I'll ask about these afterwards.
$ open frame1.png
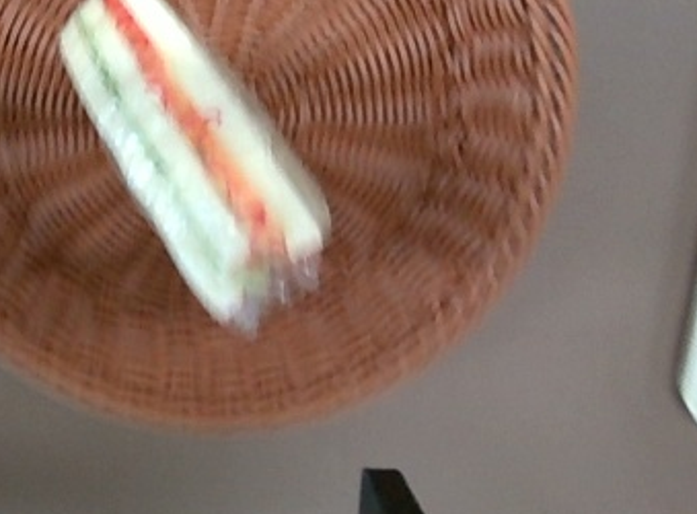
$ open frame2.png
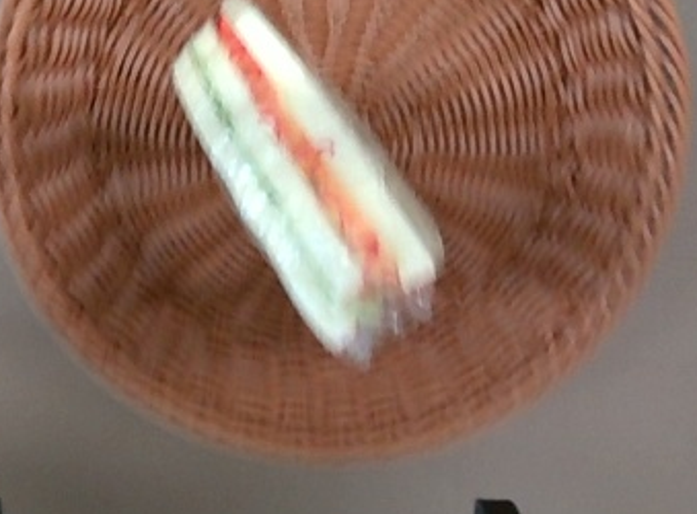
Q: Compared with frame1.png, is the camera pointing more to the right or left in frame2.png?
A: left
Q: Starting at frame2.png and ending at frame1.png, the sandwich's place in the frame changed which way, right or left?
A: left
